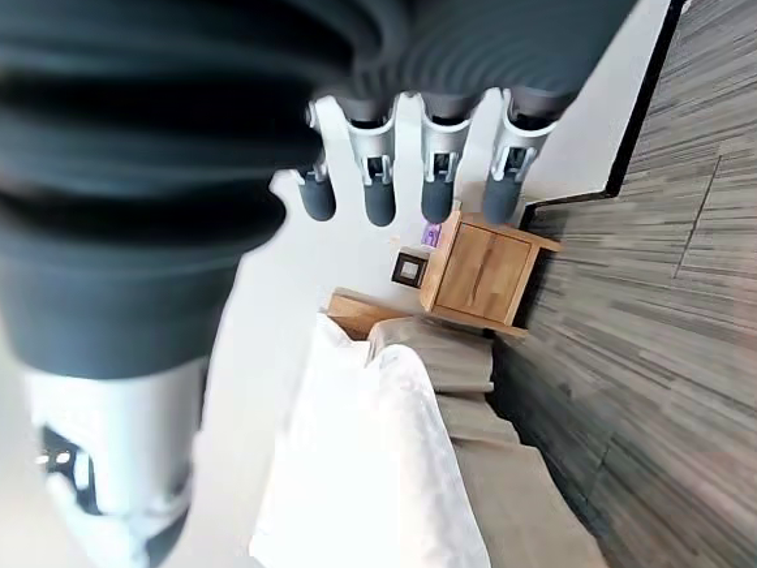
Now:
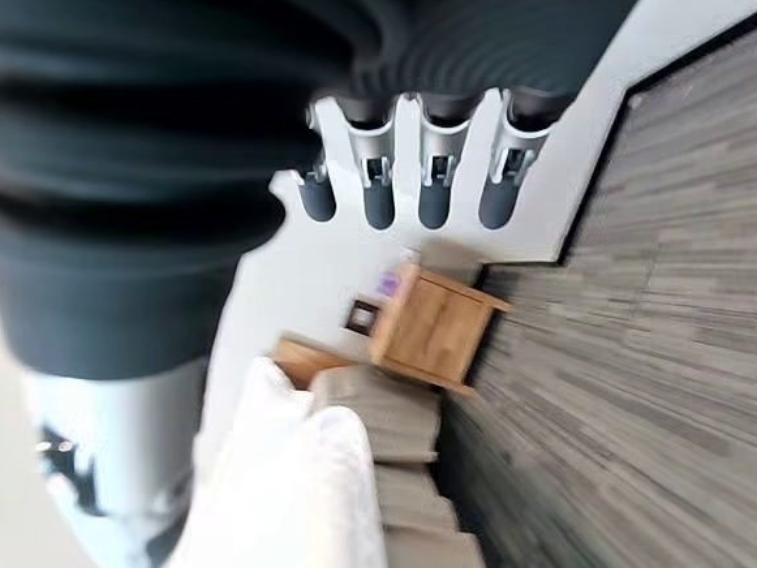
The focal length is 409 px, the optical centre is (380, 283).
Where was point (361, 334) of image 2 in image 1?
[409, 286]
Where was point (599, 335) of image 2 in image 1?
[656, 259]
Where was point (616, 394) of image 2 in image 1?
[676, 314]
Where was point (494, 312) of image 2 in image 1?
[542, 252]
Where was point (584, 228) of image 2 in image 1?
[633, 153]
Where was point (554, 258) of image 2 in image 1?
[602, 188]
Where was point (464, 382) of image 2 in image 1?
[516, 324]
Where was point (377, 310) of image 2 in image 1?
[423, 262]
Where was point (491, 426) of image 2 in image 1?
[546, 362]
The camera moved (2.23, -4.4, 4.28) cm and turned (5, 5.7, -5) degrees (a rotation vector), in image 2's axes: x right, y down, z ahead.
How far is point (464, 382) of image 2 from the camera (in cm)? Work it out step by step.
Same point in image 1: (516, 324)
Lens distortion: small
Corrected for the turn = (516, 324) rotated by (-5, -5.7, 5) degrees = (468, 369)
Parallax in y = 369 − 382 = -13 px
Pixels from centre = 369 − 283 = 86 px
Depth = (focal length × move down − pixels from centre × move ahead) ÷ parallax = (409 × (-4.4) − 86 × 4.28) ÷ (-13) = (-1799.6 − 368.08) ÷ (-13) = -2167.68 ÷ (-13) = 166.7 cm
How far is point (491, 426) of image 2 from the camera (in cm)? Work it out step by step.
Same point in image 1: (546, 362)
Lens distortion: small
Corrected for the turn = (546, 362) rotated by (-5, -5.7, 5) degrees = (495, 409)
Parallax in y = 409 − 426 = -17 px
Pixels from centre = 409 − 283 = 126 px
Depth = (focal length × move down − pixels from centre × move ahead) ÷ parallax = (409 × (-4.4) − 126 × 4.28) ÷ (-17) = (-1799.6 − 539.28) ÷ (-17) = -2338.88 ÷ (-17) = 137.6 cm
